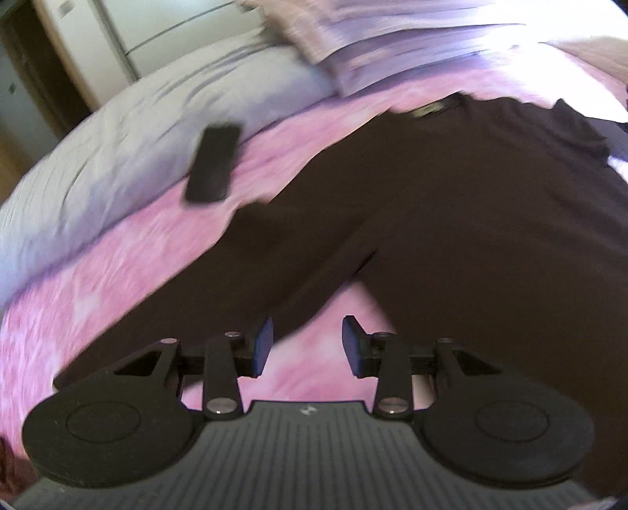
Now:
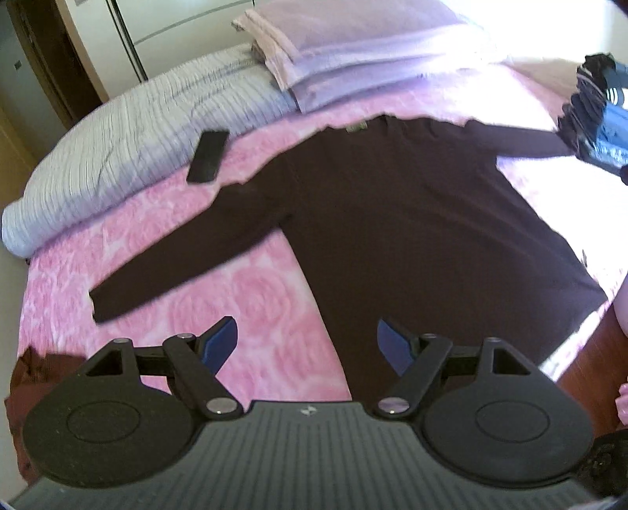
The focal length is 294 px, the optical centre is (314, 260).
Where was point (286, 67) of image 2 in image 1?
[319, 31]
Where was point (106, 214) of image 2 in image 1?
[80, 255]
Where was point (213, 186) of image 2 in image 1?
[223, 207]
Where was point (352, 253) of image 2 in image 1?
[490, 317]
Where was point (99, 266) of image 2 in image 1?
[67, 334]
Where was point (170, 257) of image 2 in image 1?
[159, 332]
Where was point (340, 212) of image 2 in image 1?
[452, 241]
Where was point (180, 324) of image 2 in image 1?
hidden
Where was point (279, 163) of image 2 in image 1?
[327, 162]
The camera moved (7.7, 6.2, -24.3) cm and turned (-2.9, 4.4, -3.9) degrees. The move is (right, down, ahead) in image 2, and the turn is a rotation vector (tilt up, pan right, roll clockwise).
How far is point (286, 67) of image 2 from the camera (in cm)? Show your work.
In image 1: (319, 31)
Lens distortion: too large to triangulate
Depth by eye ~ 64.4 cm
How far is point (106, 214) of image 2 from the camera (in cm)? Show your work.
In image 1: (80, 255)
Lens distortion: too large to triangulate
Depth by eye ~ 64.2 cm
